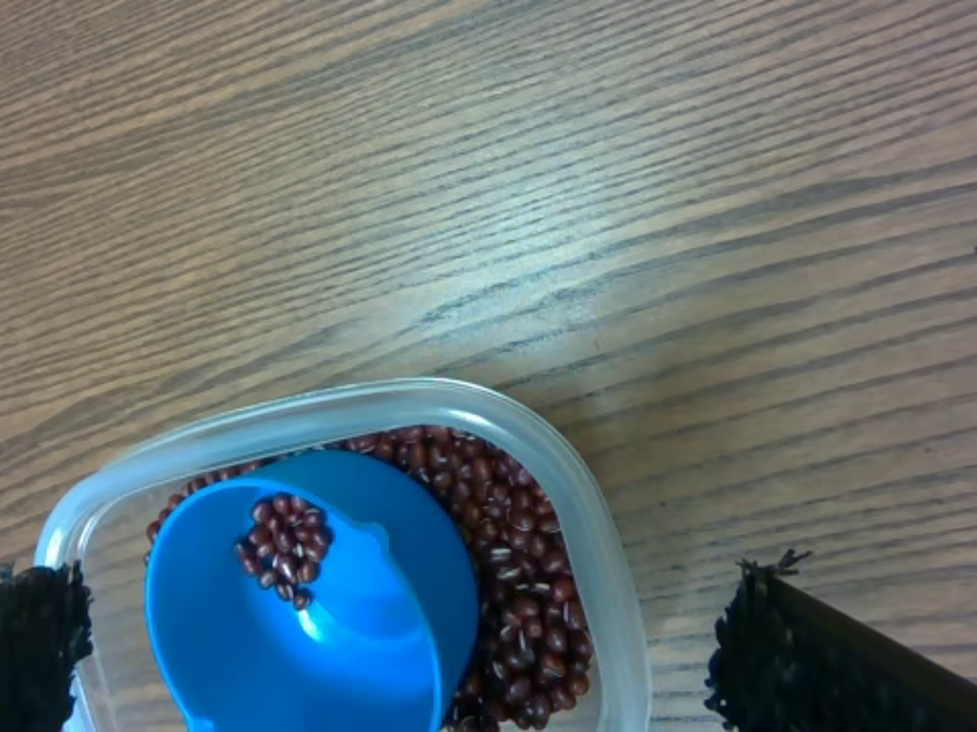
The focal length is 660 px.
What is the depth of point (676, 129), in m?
0.200
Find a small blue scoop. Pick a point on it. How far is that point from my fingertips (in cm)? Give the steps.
Where the fingertips would meet: at (410, 605), depth ≈ 9.5 cm
Small blue scoop: at (347, 663), depth ≈ 20.1 cm
Ahead = object depth - fingertip depth = 20.1 - 9.5 = 10.6 cm
Right of the fingertips ≈ -2.0 cm
Down from the fingertips ≈ 5.7 cm
Straight-line distance = √(ahead² + right² + down²) = √(10.6² + (-2.0)² + 5.7²) = 12.2 cm
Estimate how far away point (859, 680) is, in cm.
6.9
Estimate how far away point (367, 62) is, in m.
0.224
